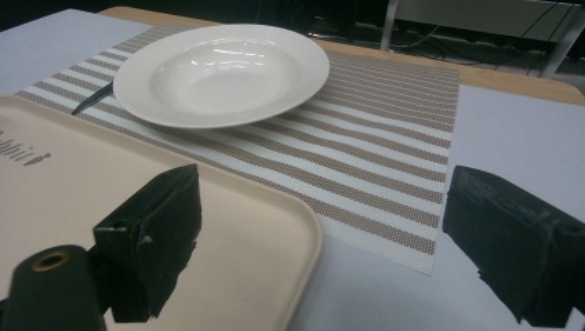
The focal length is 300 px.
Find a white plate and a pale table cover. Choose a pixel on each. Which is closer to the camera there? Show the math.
White plate: at (220, 73), depth ~ 34.6 cm
Pale table cover: at (511, 130), depth ~ 28.1 cm
Comparison: 28.1 < 34.6
Closer to the camera: pale table cover
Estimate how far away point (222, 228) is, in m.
0.21
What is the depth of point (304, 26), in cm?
198.1
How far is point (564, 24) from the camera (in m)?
1.22
